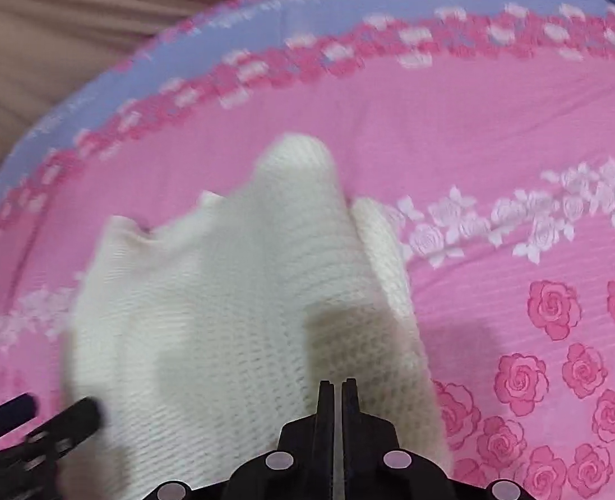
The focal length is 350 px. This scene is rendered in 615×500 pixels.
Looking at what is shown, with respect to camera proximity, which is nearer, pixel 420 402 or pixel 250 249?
pixel 420 402

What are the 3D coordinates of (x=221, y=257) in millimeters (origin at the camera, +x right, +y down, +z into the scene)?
(-47, 3, 184)

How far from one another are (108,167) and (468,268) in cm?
41.4

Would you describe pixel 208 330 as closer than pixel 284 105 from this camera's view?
Yes

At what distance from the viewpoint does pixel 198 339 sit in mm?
155

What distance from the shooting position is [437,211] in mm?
214

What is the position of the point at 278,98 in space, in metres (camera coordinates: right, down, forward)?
(-0.031, -0.153, 0.327)

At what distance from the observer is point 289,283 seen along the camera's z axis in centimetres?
14.6

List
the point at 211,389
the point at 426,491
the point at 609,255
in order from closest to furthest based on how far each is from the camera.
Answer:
the point at 426,491 → the point at 211,389 → the point at 609,255

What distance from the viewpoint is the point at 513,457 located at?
0.133m

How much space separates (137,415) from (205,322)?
60 millimetres

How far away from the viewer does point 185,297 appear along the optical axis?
0.174 m

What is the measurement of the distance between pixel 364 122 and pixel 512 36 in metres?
0.236

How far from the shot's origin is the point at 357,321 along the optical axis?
0.427 feet

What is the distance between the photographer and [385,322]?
5.17 inches

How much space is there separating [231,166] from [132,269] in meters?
0.129

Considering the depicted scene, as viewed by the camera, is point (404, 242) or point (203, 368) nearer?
point (203, 368)

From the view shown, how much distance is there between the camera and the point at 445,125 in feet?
0.819

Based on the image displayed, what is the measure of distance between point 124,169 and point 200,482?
0.359m

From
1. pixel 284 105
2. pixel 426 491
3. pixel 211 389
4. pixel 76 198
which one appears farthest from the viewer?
pixel 76 198

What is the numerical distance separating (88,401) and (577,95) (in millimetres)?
444

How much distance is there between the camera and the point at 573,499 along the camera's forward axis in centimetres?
10.6

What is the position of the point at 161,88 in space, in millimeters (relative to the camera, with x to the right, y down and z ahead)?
(-214, -242, 438)
